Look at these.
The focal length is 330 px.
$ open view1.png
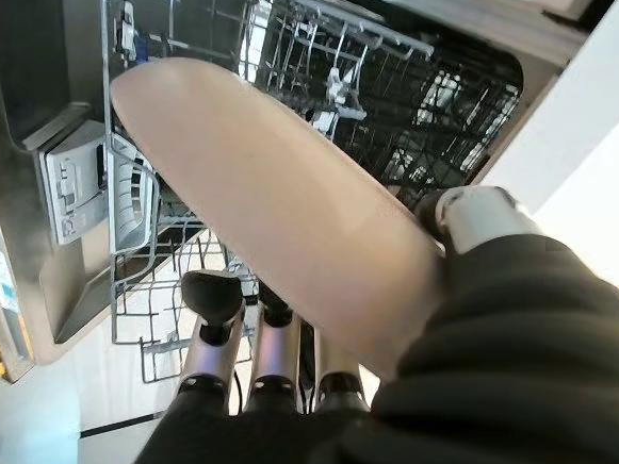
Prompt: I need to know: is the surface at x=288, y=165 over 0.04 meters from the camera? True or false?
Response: True

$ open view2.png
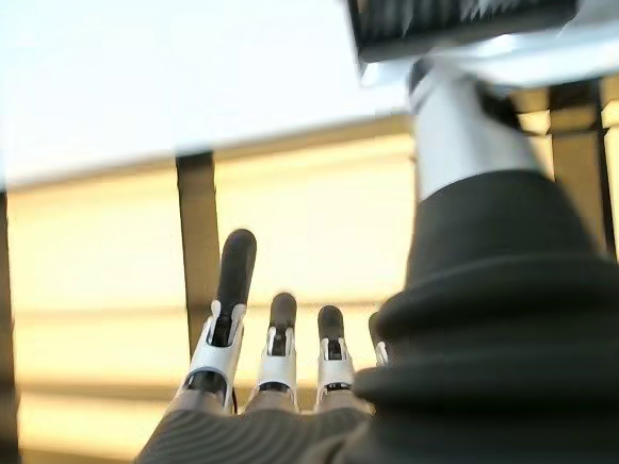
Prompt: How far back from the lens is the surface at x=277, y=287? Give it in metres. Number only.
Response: 0.592

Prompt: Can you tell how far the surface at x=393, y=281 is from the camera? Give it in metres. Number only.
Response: 0.538

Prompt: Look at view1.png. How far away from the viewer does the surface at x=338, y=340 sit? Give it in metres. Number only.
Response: 0.080

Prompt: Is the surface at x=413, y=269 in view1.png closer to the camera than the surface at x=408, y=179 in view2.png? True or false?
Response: True

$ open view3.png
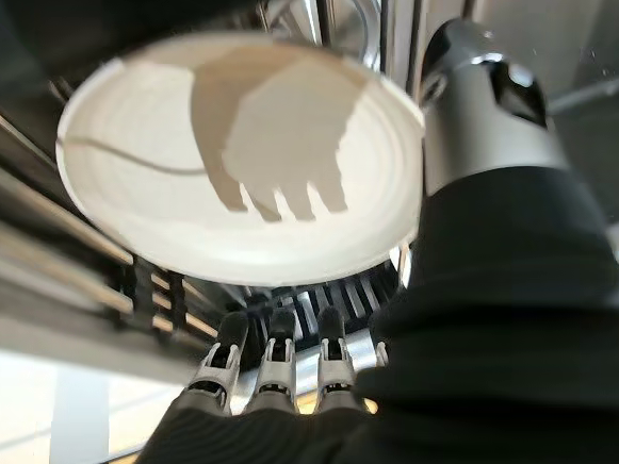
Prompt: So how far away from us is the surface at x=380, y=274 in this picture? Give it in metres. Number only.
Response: 0.382

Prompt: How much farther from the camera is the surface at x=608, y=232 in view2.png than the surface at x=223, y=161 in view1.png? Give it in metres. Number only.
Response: 0.368

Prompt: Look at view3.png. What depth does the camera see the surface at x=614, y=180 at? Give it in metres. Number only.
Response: 0.410

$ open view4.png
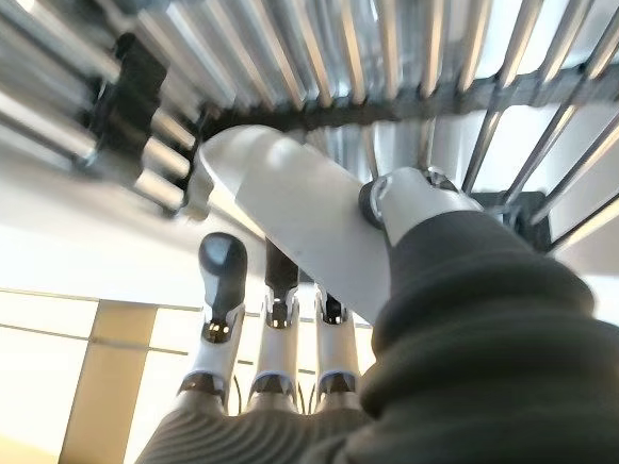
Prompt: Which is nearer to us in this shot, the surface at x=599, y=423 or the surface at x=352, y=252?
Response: surface at x=599, y=423

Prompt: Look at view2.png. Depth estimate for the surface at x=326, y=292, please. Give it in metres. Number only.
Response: 0.568

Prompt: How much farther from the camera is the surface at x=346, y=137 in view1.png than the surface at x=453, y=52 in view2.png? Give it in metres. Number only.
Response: 0.092

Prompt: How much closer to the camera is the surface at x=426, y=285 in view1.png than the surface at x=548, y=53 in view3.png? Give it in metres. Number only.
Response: 0.365

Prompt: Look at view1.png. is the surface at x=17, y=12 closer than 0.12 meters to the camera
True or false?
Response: False

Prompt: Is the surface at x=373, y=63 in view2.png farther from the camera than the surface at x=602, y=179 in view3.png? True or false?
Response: False

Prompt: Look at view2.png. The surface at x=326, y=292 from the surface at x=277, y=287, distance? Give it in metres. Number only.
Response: 0.091

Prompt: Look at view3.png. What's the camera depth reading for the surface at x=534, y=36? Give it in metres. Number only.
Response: 0.425

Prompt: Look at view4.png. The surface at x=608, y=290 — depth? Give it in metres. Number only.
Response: 0.232

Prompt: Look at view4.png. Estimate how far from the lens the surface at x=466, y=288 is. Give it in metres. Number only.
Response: 0.055

